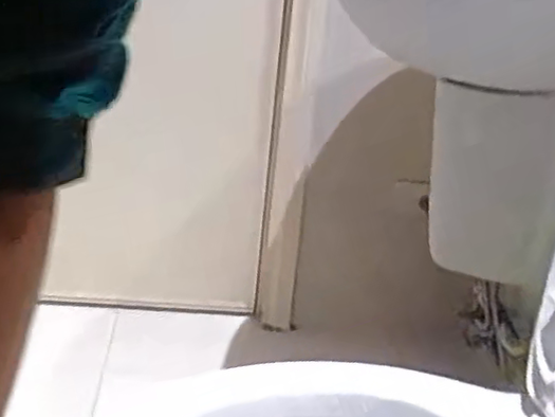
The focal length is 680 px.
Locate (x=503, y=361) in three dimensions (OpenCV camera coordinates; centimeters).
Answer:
(40.8, 27.5, 126.1)

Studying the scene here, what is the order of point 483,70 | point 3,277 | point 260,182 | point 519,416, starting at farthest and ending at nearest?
point 260,182 > point 483,70 > point 519,416 > point 3,277

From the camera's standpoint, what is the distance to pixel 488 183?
97.3 centimetres

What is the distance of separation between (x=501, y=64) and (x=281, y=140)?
53.5 centimetres

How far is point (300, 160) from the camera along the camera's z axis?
4.272ft

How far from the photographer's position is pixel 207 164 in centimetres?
134.4

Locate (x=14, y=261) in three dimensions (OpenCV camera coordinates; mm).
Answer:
(-107, 22, 271)

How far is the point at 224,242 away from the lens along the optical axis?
1.400m

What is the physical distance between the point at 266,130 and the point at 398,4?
1.510ft

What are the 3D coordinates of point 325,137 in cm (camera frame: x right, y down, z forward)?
(9.1, -13.8, 131.4)

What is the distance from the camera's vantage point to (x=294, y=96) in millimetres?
1269

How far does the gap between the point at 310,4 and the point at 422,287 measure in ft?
2.198

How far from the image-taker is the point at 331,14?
121.6cm

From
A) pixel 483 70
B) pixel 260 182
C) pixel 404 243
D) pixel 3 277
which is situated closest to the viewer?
pixel 3 277

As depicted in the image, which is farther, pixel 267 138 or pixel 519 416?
pixel 267 138

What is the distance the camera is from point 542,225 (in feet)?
2.917

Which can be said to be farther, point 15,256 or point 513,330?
point 513,330

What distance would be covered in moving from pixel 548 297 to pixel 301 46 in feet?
2.340

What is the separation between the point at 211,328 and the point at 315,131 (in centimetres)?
45.4

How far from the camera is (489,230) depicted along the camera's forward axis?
978 mm

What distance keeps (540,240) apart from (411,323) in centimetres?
65.0

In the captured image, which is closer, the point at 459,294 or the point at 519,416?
the point at 519,416

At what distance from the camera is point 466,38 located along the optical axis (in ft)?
3.108
